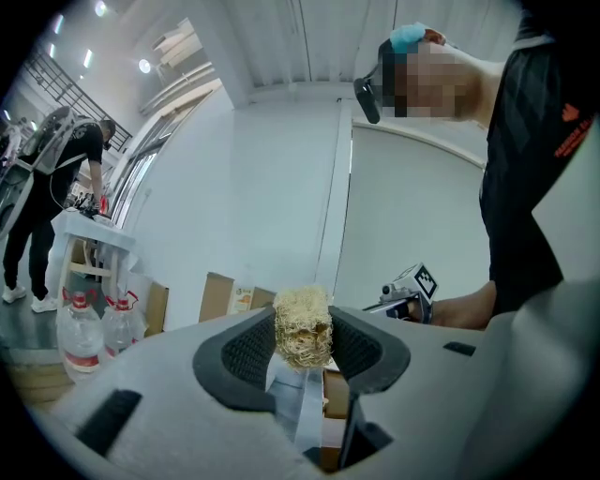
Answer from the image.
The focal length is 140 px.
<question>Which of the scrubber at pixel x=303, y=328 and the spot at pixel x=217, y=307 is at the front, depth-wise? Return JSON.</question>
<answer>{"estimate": "scrubber at pixel x=303, y=328"}</answer>
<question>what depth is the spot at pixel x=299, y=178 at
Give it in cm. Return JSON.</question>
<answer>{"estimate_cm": 84.3}</answer>
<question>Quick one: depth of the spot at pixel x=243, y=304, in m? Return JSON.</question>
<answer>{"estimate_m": 0.575}</answer>
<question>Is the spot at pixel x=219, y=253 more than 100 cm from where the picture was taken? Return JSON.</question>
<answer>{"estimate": false}</answer>
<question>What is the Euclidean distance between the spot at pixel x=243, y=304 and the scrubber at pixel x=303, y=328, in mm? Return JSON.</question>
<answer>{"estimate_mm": 608}</answer>
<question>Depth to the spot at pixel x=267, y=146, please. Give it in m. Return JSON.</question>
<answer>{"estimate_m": 0.968}</answer>
